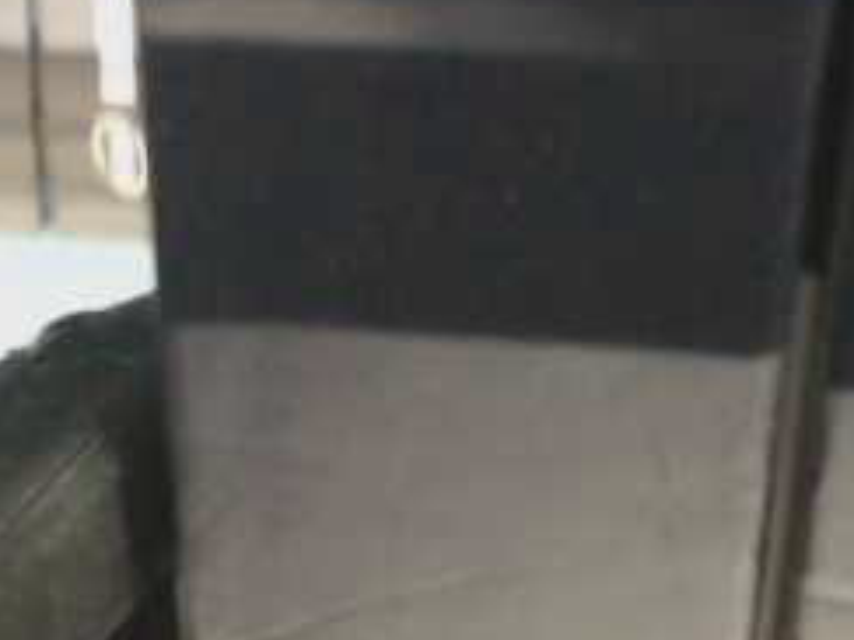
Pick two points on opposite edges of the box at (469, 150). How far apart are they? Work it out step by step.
Actual size ≈ 3.0 cm
Edge pixels: (152, 150), (810, 150)
Apparent size = 810 - 152 = 658 px
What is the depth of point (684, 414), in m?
0.111
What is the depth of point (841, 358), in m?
0.109
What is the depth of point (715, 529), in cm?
11.4
